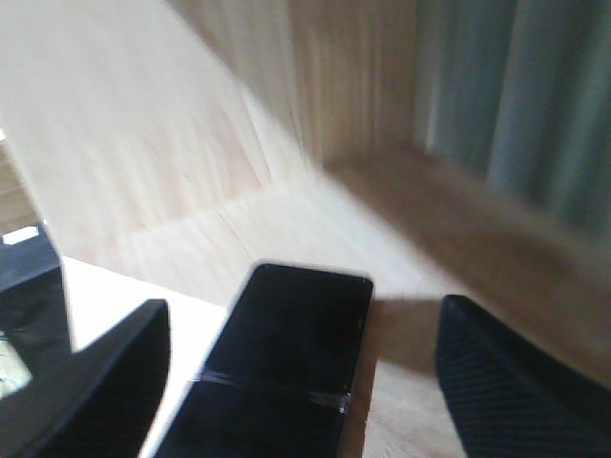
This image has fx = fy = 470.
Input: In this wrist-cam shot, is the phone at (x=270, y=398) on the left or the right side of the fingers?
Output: Going by the photo, left.
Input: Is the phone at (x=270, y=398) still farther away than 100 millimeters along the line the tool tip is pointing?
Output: nope
